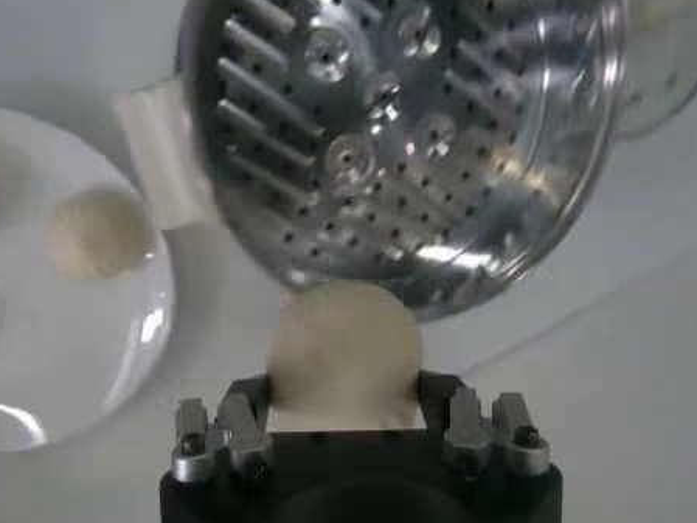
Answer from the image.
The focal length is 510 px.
<question>What's the depth to the surface at (325, 93)?
A) 37.1cm B) 25.0cm C) 16.9cm</question>
<answer>A) 37.1cm</answer>
<question>Please report the distance between the lens and the surface at (252, 114).
A) 19.0cm B) 10.1cm C) 35.9cm</question>
<answer>C) 35.9cm</answer>
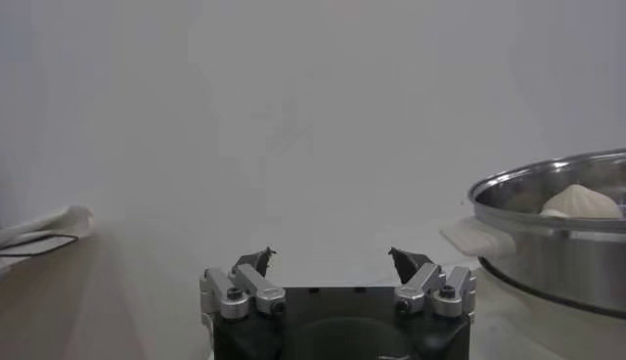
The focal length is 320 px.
<question>What's the depth to the surface at (254, 112)?
A) 105.1cm B) 64.3cm</question>
<answer>B) 64.3cm</answer>
<question>Please report the distance between the lens and the surface at (145, 18).
A) 60.5cm B) 33.8cm</question>
<answer>A) 60.5cm</answer>
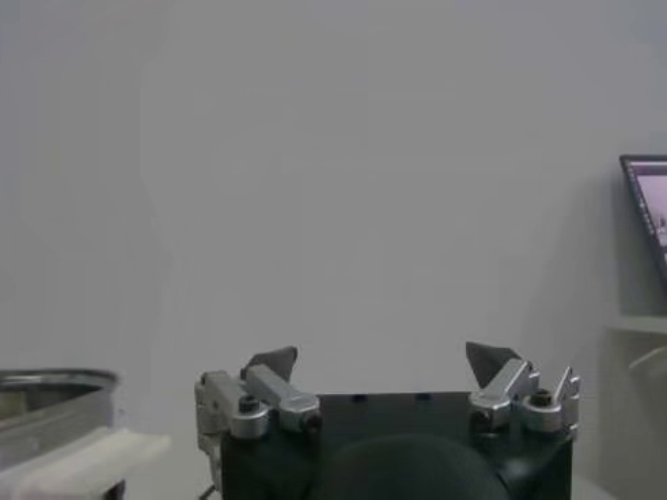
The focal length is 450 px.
<question>What's the depth to the surface at (522, 235)?
A) 117.2cm B) 62.7cm</question>
<answer>B) 62.7cm</answer>
<question>Please report the distance between the lens and the surface at (265, 204).
A) 124.2cm B) 64.1cm</question>
<answer>B) 64.1cm</answer>
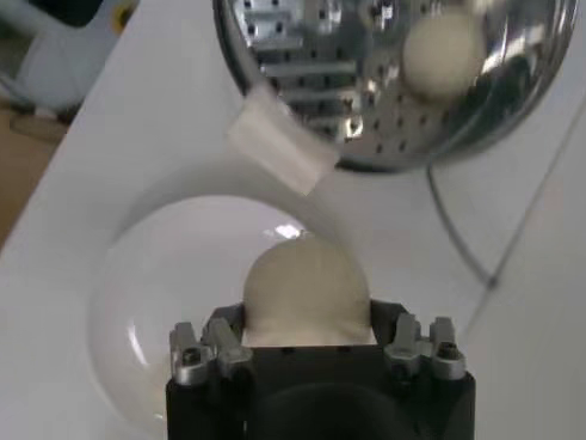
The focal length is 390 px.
<question>What's the depth to the surface at (75, 251)?
A) 14.5cm B) 46.7cm C) 83.9cm D) 26.1cm</question>
<answer>B) 46.7cm</answer>
<question>Please report the distance between the lens and the surface at (469, 162).
A) 56.0cm B) 25.8cm</question>
<answer>A) 56.0cm</answer>
